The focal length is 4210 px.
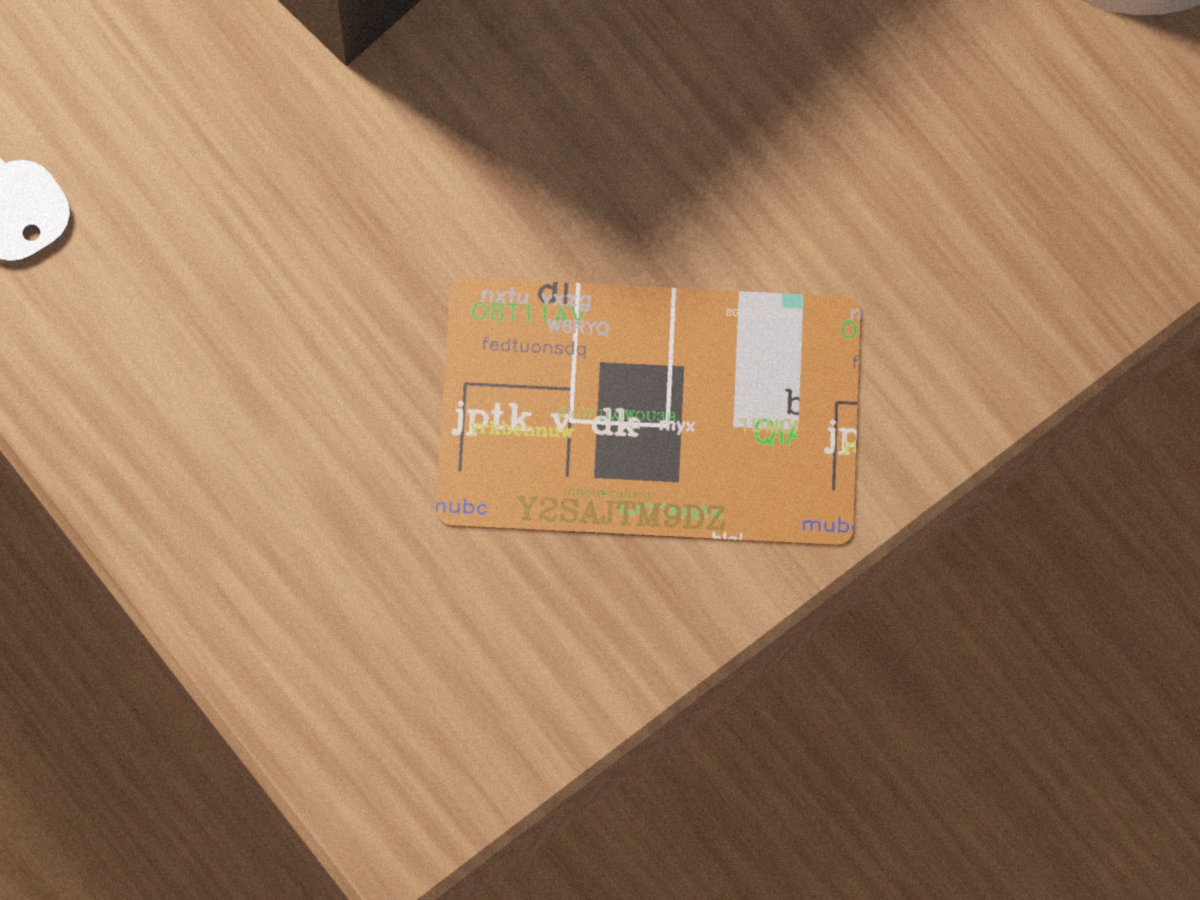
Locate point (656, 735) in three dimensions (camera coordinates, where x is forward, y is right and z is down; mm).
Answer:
(861, 12, 58)

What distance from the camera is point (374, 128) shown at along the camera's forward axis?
892 mm

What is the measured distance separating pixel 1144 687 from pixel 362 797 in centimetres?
79.4

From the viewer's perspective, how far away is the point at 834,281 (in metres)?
0.88

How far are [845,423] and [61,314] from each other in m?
0.17

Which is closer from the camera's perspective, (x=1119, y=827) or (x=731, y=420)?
(x=731, y=420)

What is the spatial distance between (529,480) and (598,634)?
3.6 centimetres

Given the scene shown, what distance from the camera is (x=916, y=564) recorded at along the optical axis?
161.5 centimetres

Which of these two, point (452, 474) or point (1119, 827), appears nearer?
point (452, 474)

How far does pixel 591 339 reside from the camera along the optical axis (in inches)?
34.55

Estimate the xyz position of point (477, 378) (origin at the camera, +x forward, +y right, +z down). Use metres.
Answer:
(0.875, -0.025, -0.015)

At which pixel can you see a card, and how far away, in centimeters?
(649, 411), 87.3 centimeters

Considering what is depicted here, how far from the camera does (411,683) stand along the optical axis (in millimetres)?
856

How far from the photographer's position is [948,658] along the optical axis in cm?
160.4

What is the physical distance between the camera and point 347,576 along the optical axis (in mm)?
863

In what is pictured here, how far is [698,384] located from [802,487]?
0.03 metres

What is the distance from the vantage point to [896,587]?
1.61 meters

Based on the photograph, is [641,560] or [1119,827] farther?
[1119,827]
